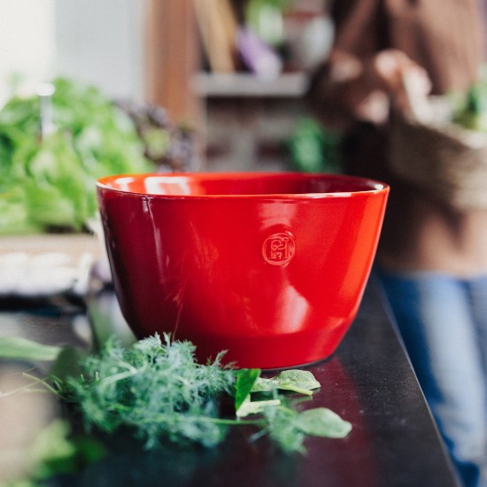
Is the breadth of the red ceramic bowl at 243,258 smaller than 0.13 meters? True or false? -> False
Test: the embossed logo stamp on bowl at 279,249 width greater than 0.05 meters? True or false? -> False
